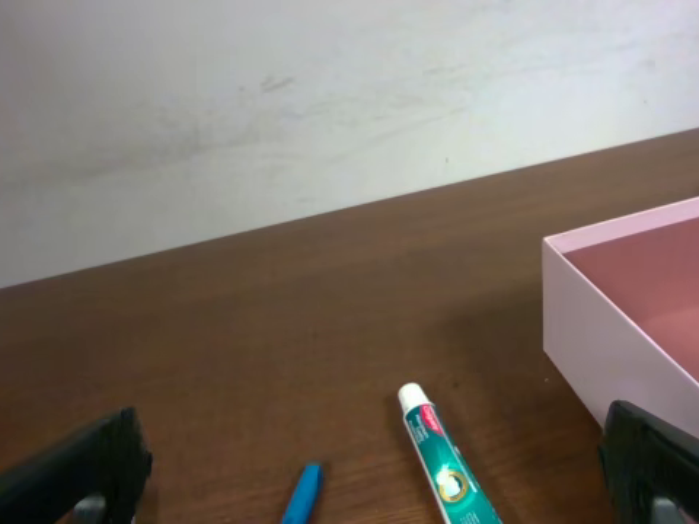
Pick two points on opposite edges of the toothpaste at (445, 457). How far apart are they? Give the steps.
Real size ≈ 2.0 cm
Edges: (425, 469), (458, 450)
Apparent size = √((458 - 425)² + (469 - 450)²) = 38 px
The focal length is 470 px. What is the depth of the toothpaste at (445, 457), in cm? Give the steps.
Distance = focal length × real size / apparent size = 470 × 2.0 / 38 = 24.7 cm
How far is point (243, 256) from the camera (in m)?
0.55
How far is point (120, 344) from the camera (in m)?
0.44
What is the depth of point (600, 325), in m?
0.24
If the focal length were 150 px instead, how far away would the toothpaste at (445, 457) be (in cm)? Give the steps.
Distance = focal length × real size / apparent size = 150 × 2.0 / 38 = 7.9 cm
